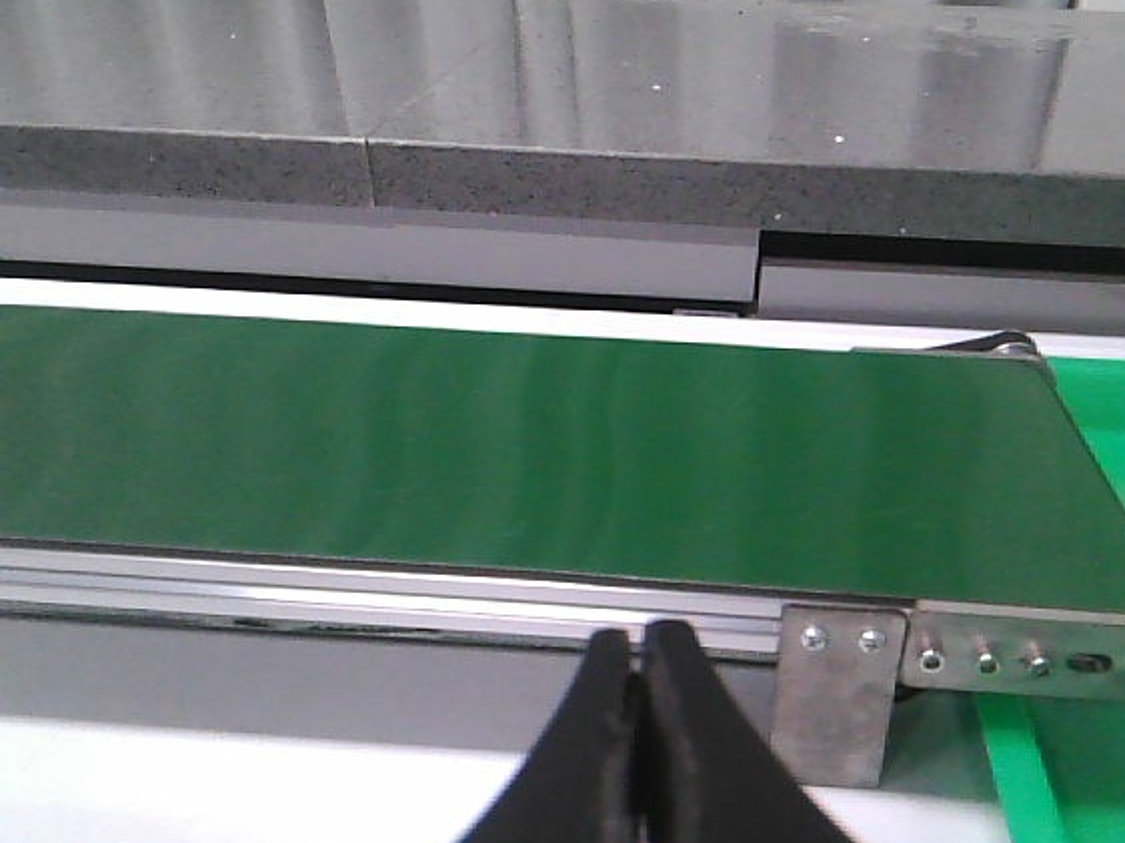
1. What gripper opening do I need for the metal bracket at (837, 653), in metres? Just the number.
0.03
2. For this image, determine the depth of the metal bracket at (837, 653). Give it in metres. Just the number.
0.27
